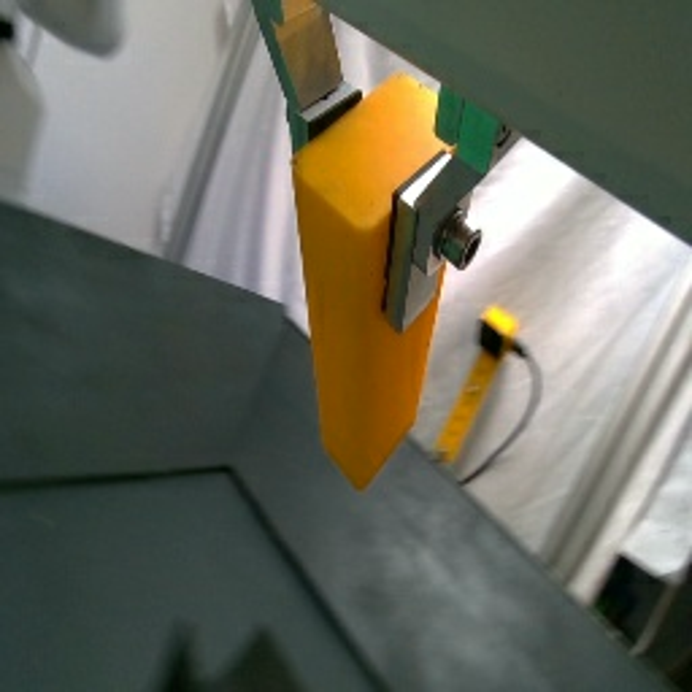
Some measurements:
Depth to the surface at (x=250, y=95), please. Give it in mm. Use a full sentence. In this image, the depth of the surface at (x=250, y=95) is roughly 969 millimeters.
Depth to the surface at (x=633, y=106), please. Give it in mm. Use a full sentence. In this image, the depth of the surface at (x=633, y=106) is roughly 56 millimeters.
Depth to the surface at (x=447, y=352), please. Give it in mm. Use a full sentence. In this image, the depth of the surface at (x=447, y=352) is roughly 676 millimeters.
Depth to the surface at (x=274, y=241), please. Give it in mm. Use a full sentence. In this image, the depth of the surface at (x=274, y=241) is roughly 911 millimeters.
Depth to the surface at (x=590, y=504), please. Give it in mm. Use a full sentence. In this image, the depth of the surface at (x=590, y=504) is roughly 522 millimeters.
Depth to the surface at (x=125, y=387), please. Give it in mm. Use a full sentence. In this image, the depth of the surface at (x=125, y=387) is roughly 481 millimeters.
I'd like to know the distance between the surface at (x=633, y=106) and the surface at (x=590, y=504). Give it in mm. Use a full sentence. The direct distance between the surface at (x=633, y=106) and the surface at (x=590, y=504) works out to 567 millimeters.
